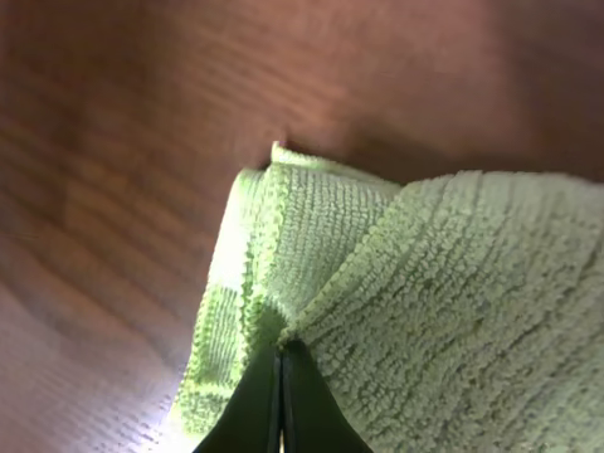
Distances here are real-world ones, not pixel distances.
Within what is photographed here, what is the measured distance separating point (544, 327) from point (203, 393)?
0.381 feet

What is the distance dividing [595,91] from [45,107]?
0.706 ft

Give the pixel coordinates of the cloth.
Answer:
[282, 342]

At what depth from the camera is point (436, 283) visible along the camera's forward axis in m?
0.135

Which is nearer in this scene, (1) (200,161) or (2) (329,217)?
(2) (329,217)

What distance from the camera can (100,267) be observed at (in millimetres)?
161

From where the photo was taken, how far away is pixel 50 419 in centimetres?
16.0

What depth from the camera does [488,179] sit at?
14.1 centimetres

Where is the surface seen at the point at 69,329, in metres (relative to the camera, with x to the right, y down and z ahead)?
(-0.095, 0.042, 0.161)

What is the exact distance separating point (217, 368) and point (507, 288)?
0.331ft

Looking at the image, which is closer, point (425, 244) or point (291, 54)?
point (425, 244)

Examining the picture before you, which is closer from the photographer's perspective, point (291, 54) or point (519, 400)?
point (519, 400)

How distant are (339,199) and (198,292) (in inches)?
2.68

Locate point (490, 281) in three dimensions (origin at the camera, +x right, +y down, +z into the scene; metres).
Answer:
(0.061, 0.018, 0.137)

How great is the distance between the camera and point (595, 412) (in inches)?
5.41

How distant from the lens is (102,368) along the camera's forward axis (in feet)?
0.525

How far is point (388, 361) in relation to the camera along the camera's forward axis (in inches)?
5.25

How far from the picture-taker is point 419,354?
13.5 cm
